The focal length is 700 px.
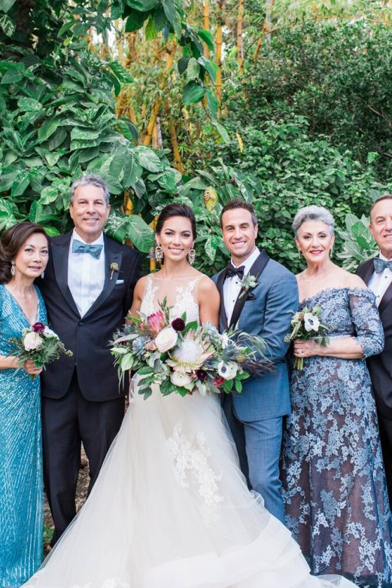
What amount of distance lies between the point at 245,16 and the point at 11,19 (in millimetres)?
7361

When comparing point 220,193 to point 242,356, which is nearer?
point 242,356

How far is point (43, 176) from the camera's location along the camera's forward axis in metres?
4.09

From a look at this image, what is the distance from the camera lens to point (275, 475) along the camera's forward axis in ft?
11.6

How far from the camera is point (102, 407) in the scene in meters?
3.77

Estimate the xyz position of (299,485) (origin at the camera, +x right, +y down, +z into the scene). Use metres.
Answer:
(0.54, 1.00, 3.67)

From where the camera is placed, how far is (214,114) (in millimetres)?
4428

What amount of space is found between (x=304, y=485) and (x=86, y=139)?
2.28 meters

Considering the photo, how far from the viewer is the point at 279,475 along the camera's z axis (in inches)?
147

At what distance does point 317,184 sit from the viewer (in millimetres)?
5969

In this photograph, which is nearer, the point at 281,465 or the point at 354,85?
the point at 281,465

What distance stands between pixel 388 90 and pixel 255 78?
66.5 inches

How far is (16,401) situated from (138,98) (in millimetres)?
4518

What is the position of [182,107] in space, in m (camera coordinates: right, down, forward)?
(-0.15, -2.06, 7.78)

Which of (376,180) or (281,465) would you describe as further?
(376,180)

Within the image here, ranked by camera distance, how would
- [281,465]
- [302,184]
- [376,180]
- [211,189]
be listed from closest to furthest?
[281,465]
[211,189]
[302,184]
[376,180]

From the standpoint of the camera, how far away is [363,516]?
349 cm

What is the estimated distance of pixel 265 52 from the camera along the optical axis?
924cm

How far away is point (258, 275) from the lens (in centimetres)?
357

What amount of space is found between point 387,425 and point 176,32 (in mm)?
2773

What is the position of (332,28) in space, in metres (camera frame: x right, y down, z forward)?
(1.74, -3.37, 8.87)

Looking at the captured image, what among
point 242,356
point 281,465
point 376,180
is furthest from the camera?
point 376,180

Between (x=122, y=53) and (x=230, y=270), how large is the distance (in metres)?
5.10
